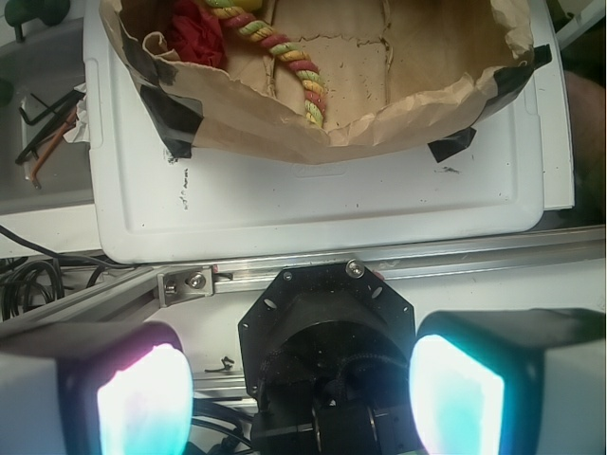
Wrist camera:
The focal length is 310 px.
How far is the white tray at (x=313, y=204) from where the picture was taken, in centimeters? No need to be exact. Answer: Approximately 29 centimeters.
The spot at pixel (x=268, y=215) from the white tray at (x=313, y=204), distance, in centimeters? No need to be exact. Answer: It's about 4 centimeters.
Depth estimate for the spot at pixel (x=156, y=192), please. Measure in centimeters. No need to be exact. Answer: Maybe 30 centimeters.
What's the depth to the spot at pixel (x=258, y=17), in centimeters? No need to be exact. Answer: The depth is 26 centimeters.
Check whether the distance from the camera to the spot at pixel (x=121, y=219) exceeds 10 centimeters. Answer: Yep.
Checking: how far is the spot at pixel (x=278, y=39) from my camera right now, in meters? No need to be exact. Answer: Close to 0.25 meters.
